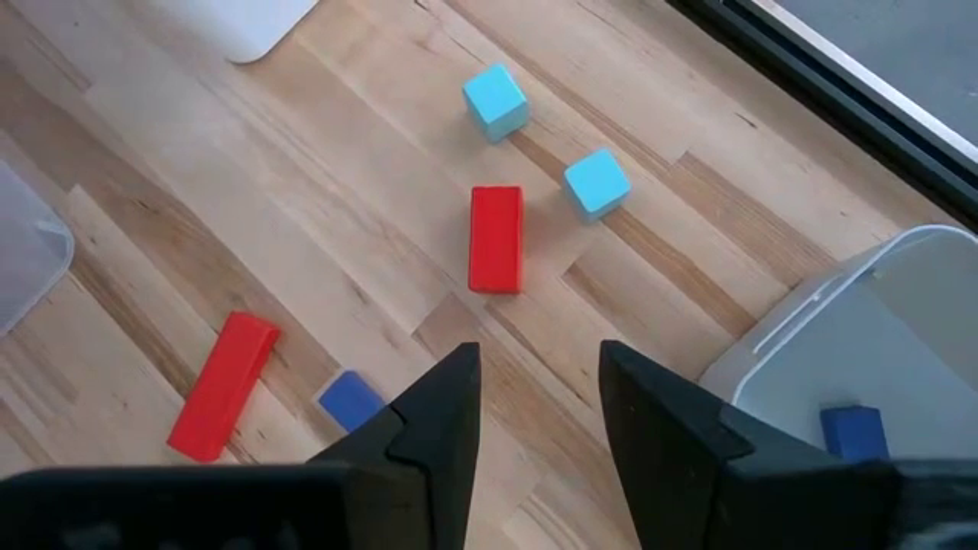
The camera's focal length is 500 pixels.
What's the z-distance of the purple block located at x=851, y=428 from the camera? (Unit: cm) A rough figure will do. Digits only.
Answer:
27
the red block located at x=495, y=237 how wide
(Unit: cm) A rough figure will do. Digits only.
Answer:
3
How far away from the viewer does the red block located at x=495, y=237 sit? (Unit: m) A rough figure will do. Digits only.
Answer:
0.29
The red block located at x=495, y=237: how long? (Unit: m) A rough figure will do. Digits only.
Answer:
0.06
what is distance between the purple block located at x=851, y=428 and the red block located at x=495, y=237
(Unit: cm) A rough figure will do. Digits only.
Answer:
23
